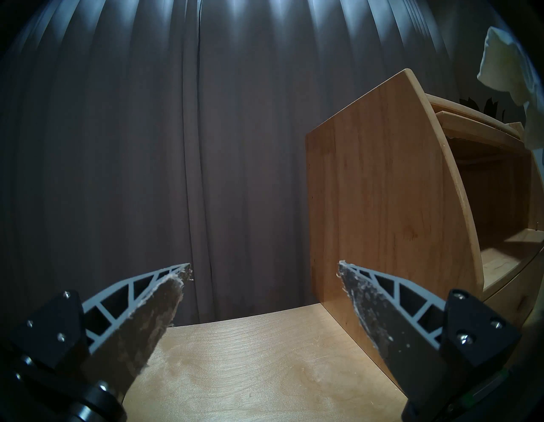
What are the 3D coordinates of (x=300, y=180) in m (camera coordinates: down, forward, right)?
(-0.151, 1.039, 0.161)

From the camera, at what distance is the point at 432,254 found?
0.621 ft

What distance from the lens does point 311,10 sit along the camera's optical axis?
1022mm

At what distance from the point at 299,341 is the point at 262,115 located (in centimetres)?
94.6

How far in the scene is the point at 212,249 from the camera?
0.952 m

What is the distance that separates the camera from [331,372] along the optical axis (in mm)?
265

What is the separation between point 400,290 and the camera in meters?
0.074

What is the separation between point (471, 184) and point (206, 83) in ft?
3.478

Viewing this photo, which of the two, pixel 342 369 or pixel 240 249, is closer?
pixel 342 369

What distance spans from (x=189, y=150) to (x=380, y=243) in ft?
2.779

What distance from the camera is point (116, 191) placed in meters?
0.831

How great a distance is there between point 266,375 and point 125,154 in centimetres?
96.2

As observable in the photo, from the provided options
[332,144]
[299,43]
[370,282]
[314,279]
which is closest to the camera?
[370,282]

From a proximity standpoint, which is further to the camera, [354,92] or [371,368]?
[354,92]

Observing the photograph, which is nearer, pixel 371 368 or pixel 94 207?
pixel 371 368

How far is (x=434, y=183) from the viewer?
183 millimetres

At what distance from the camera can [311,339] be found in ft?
1.118

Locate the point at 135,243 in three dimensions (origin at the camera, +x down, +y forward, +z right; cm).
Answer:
(14.6, 86.1, -58.8)

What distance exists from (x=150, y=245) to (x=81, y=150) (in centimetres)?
53.0

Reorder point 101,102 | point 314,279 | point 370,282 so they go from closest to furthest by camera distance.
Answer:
point 370,282 < point 314,279 < point 101,102

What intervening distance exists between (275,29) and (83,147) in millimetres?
1123

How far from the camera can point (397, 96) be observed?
212 millimetres

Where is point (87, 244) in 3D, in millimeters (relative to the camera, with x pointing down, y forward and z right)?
(154, 810, -809)
